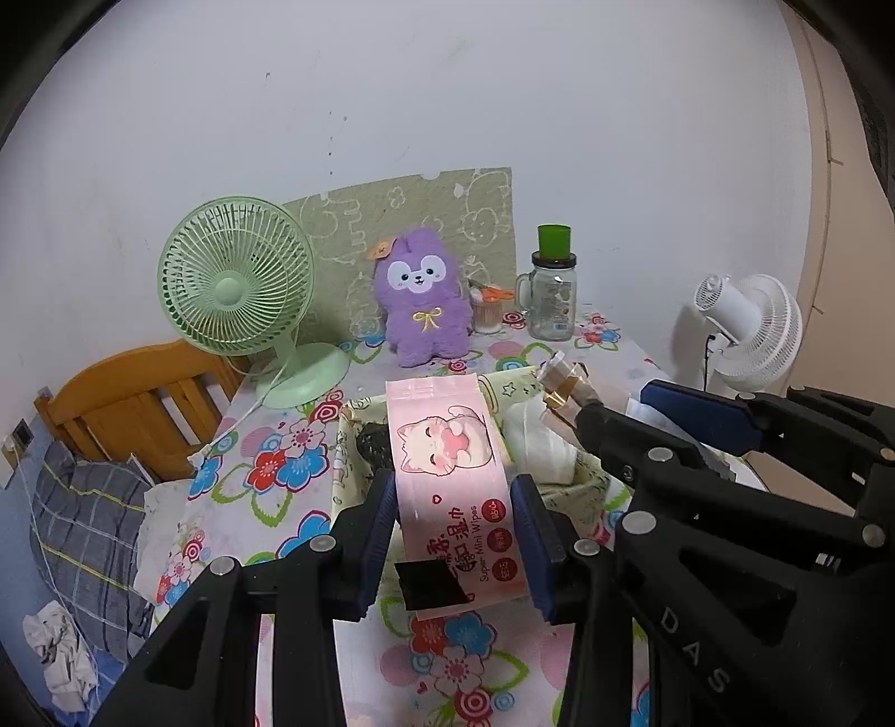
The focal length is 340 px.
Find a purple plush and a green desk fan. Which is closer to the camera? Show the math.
Purple plush: at (418, 278), depth ~ 50.5 cm
Green desk fan: at (238, 261), depth ~ 32.2 cm
Compare the depths: 32.2 < 50.5
Closer to the camera: green desk fan
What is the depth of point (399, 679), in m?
0.194
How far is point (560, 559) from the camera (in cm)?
6.8
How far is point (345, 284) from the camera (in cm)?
58.3
